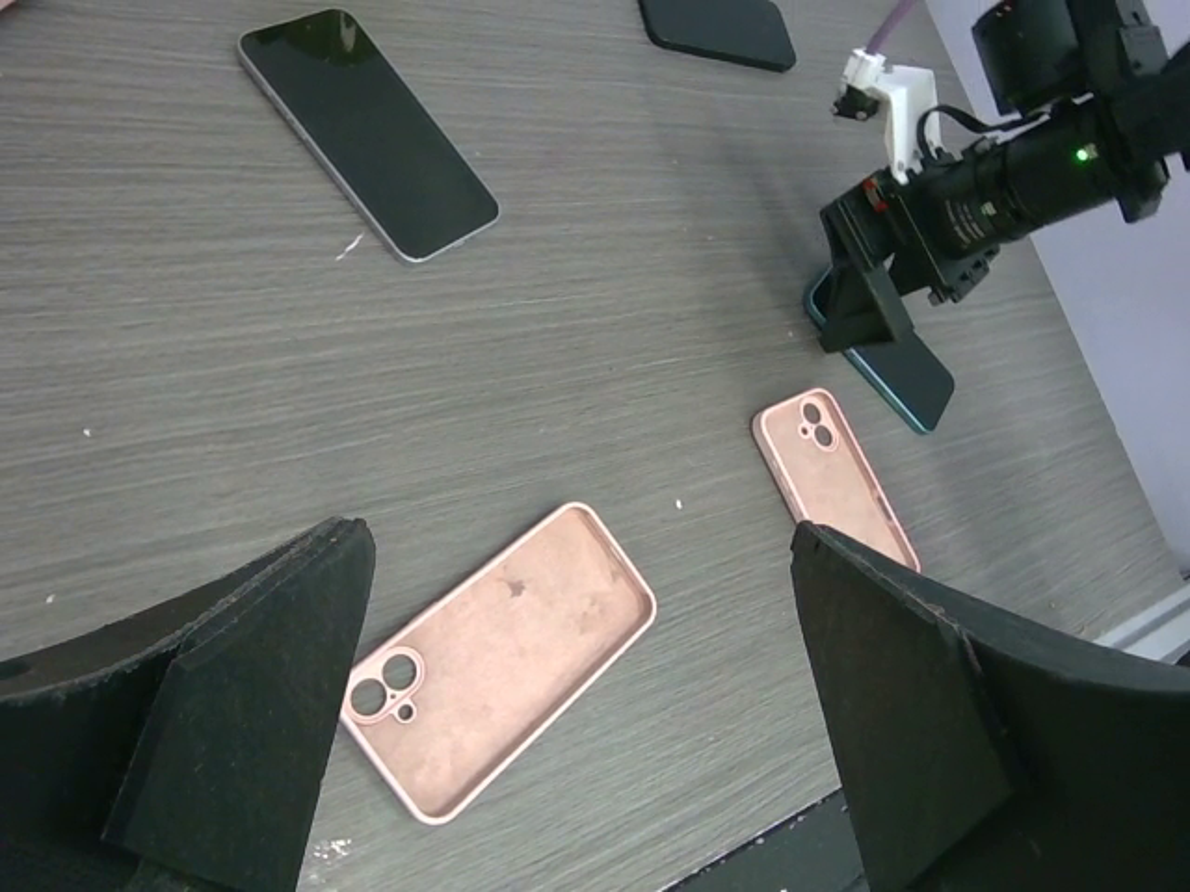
Query: The phone case located at (506, 651) — depth? Tell me briefly.
Result: Close to 37.0 centimeters.
Query: Planning a pinch grasp on the phone case located at (506, 651): how wide is it? Tell me briefly.
Result: I'd estimate 8.1 centimeters.
Query: How long is the phone case located at (506, 651) in actual size? Tell me briefly.
Result: That's around 16.5 centimeters.
